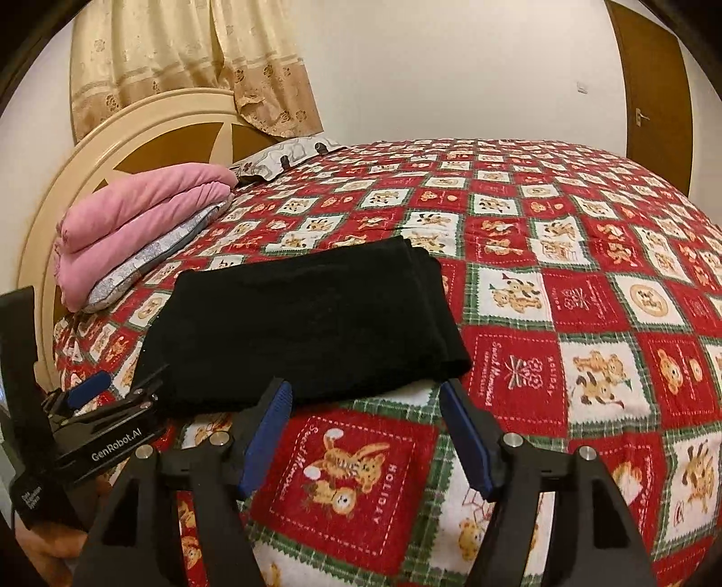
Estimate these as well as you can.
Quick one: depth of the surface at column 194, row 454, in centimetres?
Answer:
6.4
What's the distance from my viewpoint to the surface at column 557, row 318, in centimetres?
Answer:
20.3
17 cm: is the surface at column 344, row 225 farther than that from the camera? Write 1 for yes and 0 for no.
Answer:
1
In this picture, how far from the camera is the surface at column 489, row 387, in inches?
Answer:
6.7
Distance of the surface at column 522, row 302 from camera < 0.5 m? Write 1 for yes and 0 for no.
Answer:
1
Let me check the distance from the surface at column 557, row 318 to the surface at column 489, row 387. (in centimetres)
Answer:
10.3
